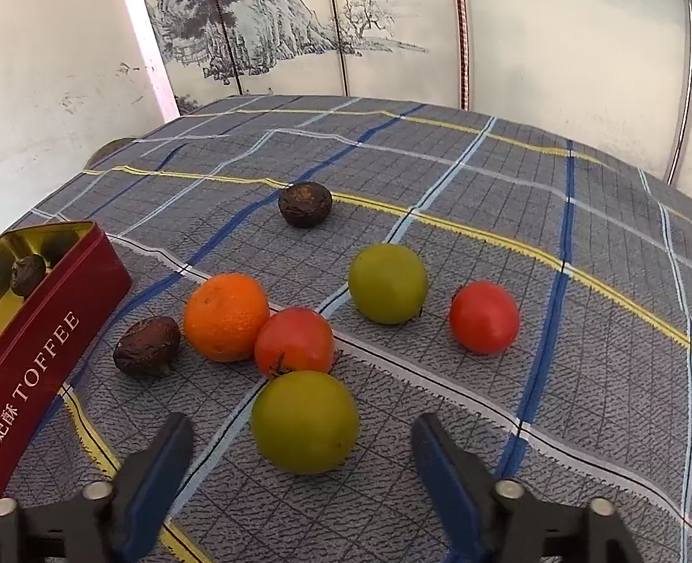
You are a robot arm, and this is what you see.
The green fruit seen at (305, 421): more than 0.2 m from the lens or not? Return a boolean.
False
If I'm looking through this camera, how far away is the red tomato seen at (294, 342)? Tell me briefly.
Somewhere near 0.13 m.
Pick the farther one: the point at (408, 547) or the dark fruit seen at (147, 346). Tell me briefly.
The dark fruit seen at (147, 346), it's more distant.
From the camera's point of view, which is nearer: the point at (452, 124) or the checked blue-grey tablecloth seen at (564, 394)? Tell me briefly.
The checked blue-grey tablecloth seen at (564, 394) is closest.
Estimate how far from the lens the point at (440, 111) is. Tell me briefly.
0.43 m or so.
